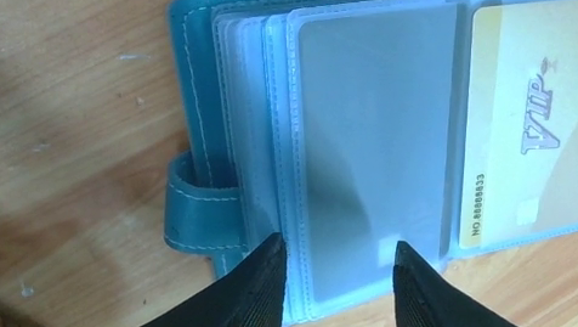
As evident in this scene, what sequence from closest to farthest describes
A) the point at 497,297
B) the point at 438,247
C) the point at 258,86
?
1. the point at 258,86
2. the point at 438,247
3. the point at 497,297

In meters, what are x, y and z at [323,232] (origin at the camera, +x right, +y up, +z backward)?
(0.010, -0.020, -0.152)

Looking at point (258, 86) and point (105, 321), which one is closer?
point (258, 86)

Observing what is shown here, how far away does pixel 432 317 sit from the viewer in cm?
8.7

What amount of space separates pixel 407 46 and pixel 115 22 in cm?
7.5

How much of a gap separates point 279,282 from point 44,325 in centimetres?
7.9

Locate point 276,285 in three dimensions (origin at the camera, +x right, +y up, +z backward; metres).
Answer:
(-0.003, -0.029, -0.126)

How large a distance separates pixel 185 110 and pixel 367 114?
0.049 meters

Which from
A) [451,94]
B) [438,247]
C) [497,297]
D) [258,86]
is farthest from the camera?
[497,297]

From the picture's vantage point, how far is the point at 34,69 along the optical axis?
13.4cm

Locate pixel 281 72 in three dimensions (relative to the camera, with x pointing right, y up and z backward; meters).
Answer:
(-0.002, 0.022, -0.130)

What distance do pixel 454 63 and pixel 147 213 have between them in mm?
99

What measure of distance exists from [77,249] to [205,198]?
0.140ft

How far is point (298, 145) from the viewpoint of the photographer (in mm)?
139

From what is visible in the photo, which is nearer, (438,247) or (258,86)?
(258,86)

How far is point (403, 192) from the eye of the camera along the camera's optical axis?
159 mm

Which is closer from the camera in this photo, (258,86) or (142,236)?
(258,86)

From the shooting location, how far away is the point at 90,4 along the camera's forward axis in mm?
132

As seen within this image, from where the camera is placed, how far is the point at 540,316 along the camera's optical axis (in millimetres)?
228

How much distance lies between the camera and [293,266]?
0.153 meters

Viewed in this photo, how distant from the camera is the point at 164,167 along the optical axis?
0.501 feet

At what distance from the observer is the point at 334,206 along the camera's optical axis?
5.92 inches
